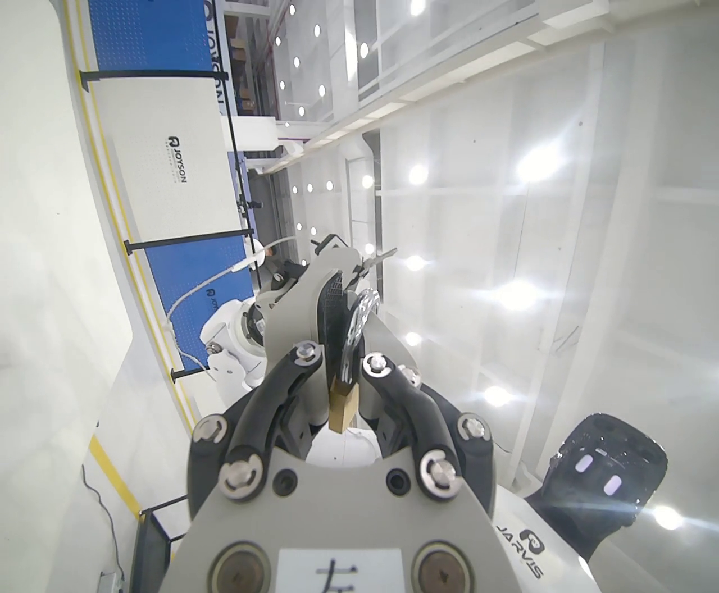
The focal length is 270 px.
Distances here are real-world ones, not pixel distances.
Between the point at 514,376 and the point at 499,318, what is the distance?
6.139 feet

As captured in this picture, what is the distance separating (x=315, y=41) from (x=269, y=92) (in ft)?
7.989

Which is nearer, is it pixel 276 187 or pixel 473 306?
pixel 473 306

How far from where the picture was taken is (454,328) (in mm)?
9321

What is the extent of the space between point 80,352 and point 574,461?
0.843 meters

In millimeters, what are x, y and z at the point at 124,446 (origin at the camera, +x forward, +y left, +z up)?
(1647, 1467, -974)

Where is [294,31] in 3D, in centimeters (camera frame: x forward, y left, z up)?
(849.3, 185.4, 890.5)

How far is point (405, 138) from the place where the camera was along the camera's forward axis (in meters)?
8.685

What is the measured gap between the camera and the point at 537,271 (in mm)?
7135

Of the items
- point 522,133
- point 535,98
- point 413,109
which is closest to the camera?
point 535,98

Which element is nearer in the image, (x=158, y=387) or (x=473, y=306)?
(x=158, y=387)

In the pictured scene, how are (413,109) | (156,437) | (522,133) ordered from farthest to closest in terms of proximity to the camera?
(413,109), (522,133), (156,437)

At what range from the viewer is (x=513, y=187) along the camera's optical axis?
7.038m

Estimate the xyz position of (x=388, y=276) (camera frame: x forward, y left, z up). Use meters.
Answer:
(10.775, -1.558, 0.804)

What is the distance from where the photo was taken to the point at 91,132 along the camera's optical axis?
2065mm

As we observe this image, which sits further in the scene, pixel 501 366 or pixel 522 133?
pixel 501 366

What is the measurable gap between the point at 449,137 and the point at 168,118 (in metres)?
7.999

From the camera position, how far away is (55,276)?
31.5 centimetres

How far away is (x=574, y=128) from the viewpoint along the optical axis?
5520mm

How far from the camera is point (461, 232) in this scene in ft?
27.668

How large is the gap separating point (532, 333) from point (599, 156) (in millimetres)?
4592

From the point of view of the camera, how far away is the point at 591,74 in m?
4.622

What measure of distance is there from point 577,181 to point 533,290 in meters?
2.860
